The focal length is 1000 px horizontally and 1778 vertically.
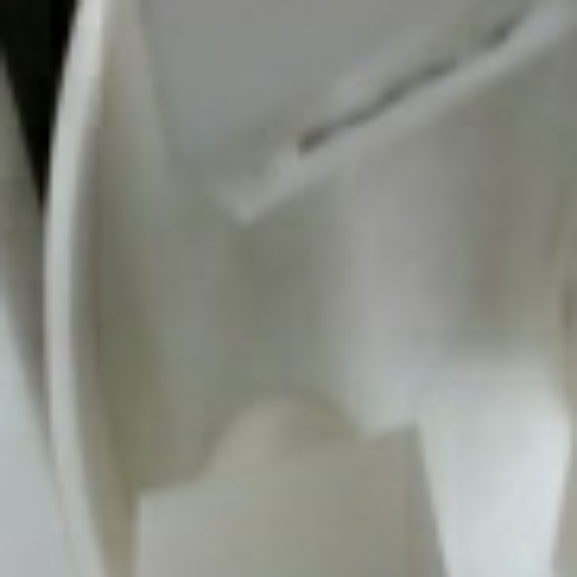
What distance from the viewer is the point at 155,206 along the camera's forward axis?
143mm

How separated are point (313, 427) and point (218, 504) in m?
0.025

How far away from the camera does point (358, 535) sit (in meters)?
0.119

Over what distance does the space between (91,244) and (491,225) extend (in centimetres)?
5.6

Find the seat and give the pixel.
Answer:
(206, 485)

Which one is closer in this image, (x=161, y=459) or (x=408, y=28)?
(x=408, y=28)

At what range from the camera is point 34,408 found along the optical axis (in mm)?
127

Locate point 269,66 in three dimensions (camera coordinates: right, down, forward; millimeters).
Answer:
(-1, -7, 61)

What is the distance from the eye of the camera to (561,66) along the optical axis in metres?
0.145

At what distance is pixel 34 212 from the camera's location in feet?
0.457

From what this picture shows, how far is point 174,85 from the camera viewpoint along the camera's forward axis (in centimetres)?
6.0

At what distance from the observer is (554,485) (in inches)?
6.03

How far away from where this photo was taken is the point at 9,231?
0.418 feet

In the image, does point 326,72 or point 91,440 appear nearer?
point 326,72

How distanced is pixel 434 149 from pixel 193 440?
42mm

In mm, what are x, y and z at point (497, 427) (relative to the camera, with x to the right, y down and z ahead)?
(30, 12, 151)

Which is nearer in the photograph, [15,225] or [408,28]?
[408,28]
